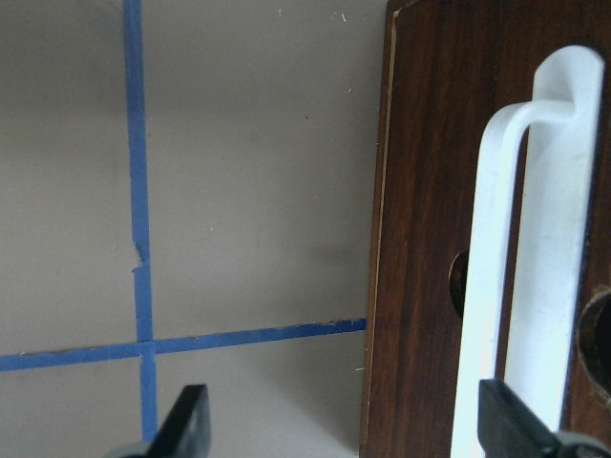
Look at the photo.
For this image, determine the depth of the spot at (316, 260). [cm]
About 32.1 centimetres

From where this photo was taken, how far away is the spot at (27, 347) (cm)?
About 26.7 centimetres

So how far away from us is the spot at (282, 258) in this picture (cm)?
About 31.2 centimetres

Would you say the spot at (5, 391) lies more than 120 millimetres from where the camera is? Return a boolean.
True

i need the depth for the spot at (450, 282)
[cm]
About 24.5 centimetres

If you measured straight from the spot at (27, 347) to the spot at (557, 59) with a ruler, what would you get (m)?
About 0.316 metres

